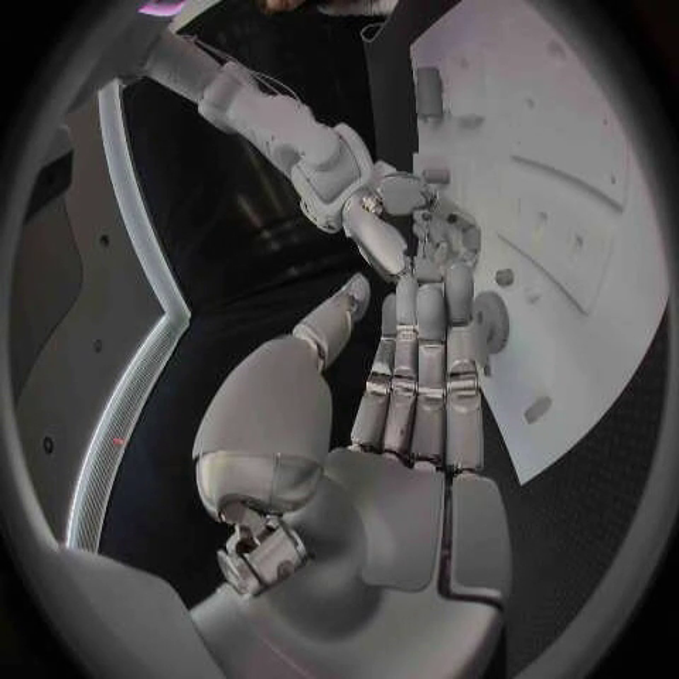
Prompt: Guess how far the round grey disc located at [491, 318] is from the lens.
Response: around 17.5 cm

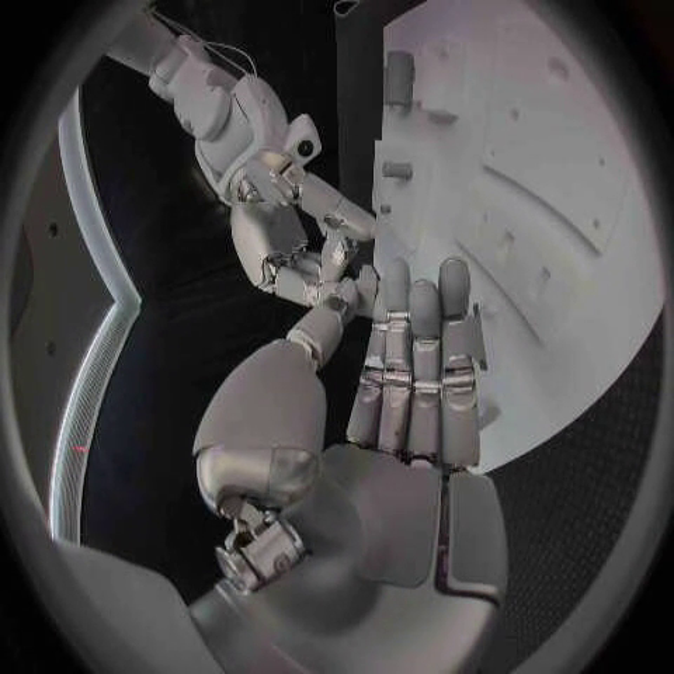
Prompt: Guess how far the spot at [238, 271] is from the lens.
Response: around 113.0 cm

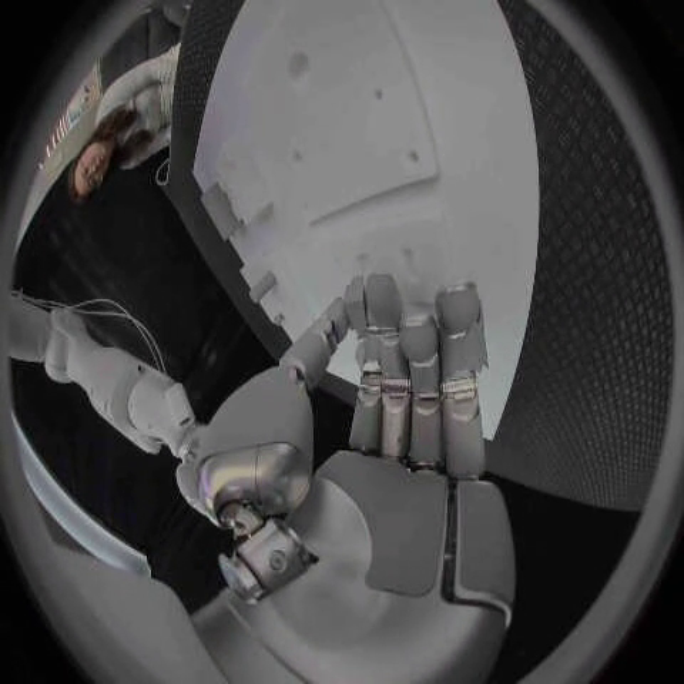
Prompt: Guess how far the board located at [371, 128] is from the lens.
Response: around 7.7 cm

